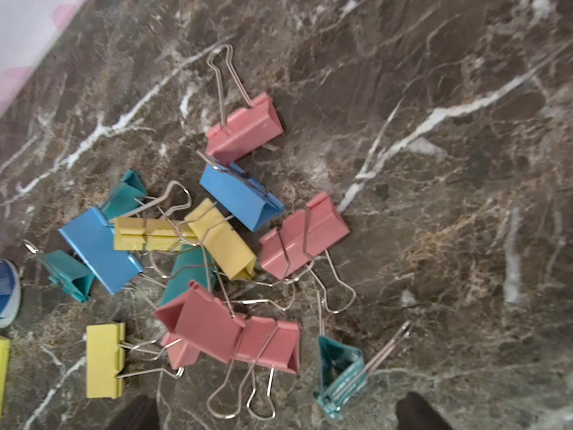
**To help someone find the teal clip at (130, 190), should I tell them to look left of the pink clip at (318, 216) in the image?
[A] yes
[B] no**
A

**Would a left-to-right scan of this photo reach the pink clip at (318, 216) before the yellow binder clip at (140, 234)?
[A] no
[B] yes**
A

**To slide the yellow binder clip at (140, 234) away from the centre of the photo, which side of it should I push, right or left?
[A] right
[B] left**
A

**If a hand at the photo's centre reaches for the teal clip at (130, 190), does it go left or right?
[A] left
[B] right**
A

